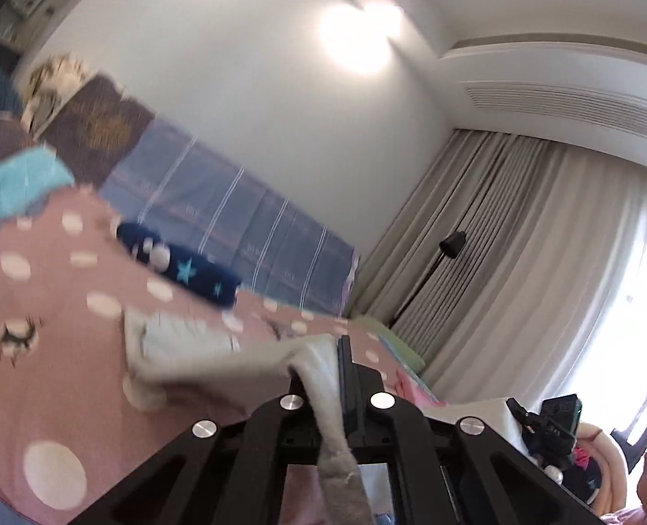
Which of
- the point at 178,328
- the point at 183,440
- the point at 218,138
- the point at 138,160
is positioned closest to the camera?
the point at 183,440

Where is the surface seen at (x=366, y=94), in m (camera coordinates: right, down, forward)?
(0.277, -1.134, 1.676)

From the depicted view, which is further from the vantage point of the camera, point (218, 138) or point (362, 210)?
point (362, 210)

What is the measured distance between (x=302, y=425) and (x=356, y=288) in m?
1.88

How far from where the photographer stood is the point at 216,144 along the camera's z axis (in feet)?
4.43

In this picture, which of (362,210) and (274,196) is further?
(362,210)

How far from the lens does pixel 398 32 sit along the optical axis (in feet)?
4.81

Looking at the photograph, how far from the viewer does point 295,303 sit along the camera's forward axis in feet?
4.91

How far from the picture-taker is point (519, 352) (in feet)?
3.76

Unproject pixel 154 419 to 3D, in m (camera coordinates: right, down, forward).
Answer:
(-0.205, 0.185, 0.262)

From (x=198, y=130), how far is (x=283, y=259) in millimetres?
834

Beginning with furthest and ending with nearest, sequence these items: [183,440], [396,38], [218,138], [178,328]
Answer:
[396,38], [218,138], [178,328], [183,440]

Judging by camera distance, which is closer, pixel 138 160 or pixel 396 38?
pixel 138 160

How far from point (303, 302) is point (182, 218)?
76.9 cm

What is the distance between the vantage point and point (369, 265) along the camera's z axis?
6.939ft

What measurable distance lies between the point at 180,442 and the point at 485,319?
1602mm

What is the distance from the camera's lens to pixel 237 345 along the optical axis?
58.1 cm

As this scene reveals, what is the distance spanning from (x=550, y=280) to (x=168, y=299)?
165.0 cm

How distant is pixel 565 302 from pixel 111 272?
1.78m

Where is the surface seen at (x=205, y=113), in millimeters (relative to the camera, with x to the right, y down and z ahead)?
(-625, -782, 1266)

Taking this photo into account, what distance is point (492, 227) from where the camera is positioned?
59.11 inches

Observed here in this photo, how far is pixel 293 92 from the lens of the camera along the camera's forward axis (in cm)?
146.4

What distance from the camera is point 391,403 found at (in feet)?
0.25
